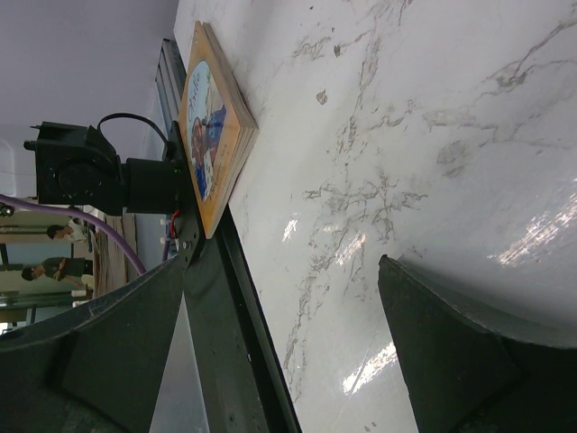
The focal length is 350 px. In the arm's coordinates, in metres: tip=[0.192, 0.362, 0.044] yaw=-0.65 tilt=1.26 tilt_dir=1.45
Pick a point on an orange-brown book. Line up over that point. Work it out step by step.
Orange-brown book: pixel (219, 128)
Where the gripper would land: (353, 264)
Gap right in the image ~ -0.158 m
Gap up in the image ~ 0.115 m
Image right, in the arm's axes = (cos(yaw), sin(yaw)) = (cos(-0.65), sin(-0.65)) = (0.796, -0.605)
Image up, in the arm's axes = (-sin(yaw), cos(yaw)) = (0.605, 0.796)
Move = gap right * image right + gap up * image up = -0.158 * (0.796, -0.605) + 0.115 * (0.605, 0.796) = (-0.056, 0.187) m
New position = tip + move = (0.192, 0.362) + (-0.056, 0.187) = (0.136, 0.549) m
Length of the move = sqrt((-0.056)**2 + 0.187**2) = 0.195 m
Lined up to begin with (within 0.02 m)? 0.195 >= 0.02, so no
